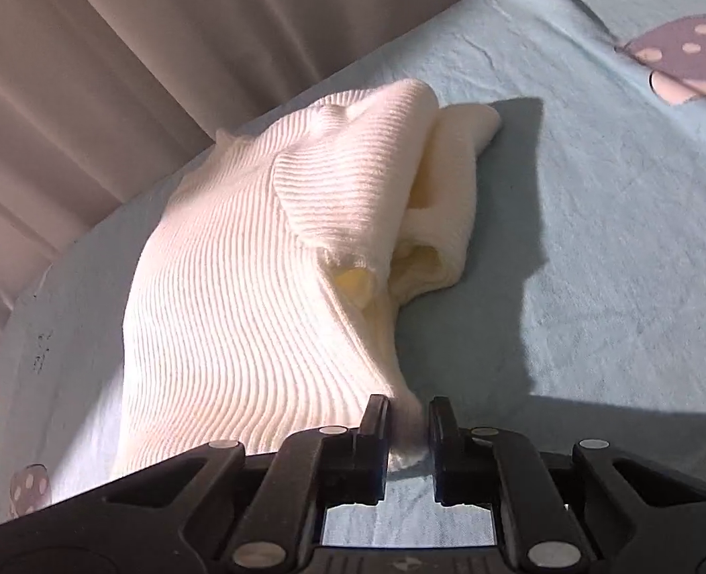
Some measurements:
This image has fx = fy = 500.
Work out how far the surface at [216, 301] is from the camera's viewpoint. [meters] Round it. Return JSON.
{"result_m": 0.23}
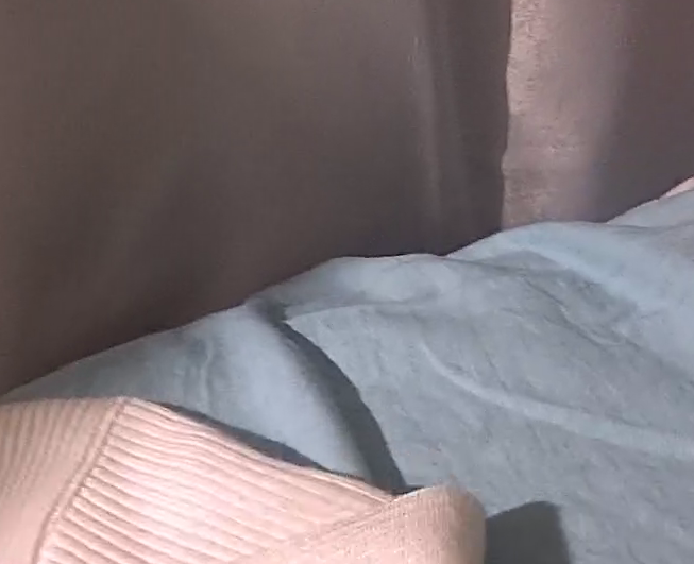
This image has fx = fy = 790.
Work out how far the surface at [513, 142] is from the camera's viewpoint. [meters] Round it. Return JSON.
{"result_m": 0.38}
